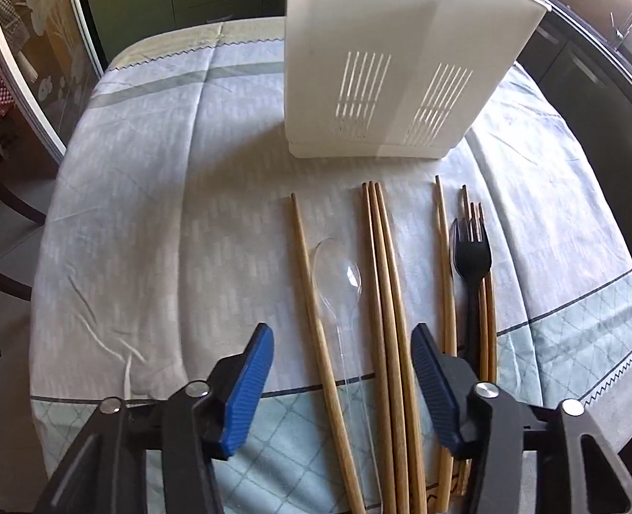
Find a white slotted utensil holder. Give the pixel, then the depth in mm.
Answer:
(394, 73), 147 mm

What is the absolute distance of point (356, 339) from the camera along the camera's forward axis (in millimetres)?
175

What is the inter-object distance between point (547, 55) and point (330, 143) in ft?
2.745

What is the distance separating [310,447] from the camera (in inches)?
5.89

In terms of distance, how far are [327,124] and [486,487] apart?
0.198m

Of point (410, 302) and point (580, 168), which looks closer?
point (410, 302)

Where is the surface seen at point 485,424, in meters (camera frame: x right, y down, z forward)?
(0.041, 0.042, 0.060)

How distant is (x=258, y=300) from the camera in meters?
0.180

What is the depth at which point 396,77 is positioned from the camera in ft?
0.489

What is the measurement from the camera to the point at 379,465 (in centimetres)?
14.7

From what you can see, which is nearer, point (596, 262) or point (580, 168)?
point (596, 262)

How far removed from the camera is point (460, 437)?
0.059 m

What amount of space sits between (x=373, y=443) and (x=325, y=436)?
2.9 cm

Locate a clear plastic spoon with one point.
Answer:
[339,273]

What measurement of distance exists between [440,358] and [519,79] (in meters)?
0.449

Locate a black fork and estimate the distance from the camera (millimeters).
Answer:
(471, 258), 185 millimeters

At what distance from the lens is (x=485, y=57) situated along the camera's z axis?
0.422 feet

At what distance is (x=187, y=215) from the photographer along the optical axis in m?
0.197

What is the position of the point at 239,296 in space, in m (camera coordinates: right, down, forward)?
(-0.046, 0.024, 0.180)

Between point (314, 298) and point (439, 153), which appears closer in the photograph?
point (314, 298)
